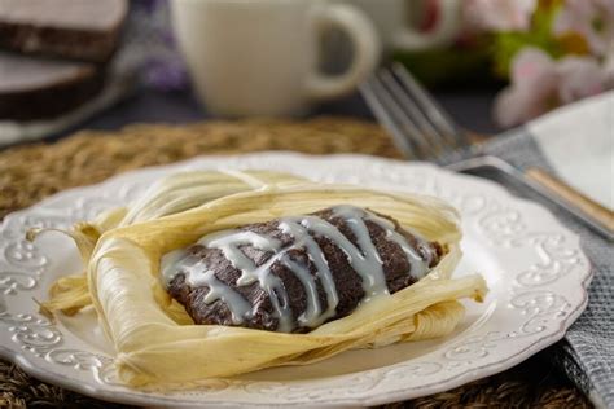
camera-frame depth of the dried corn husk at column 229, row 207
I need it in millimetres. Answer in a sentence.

It's roughly 551 mm from the lens.

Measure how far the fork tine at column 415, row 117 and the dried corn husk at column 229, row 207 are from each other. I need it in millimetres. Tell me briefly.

About 232 mm, straight-line.

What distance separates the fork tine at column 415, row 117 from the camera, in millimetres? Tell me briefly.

Depth: 764 mm.

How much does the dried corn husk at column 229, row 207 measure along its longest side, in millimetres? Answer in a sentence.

I'd guess 141 mm.

